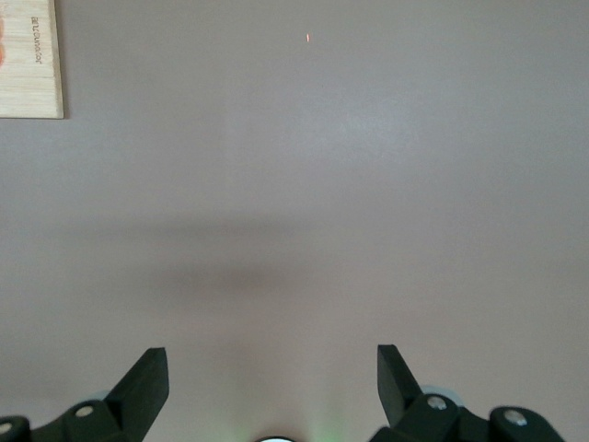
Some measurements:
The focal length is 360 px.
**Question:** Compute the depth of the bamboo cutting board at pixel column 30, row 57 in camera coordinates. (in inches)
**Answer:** 22.7

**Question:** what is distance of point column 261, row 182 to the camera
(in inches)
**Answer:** 24.4

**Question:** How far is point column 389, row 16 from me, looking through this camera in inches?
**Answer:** 22.4

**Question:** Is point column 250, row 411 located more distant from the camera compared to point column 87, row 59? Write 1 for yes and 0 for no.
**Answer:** 1

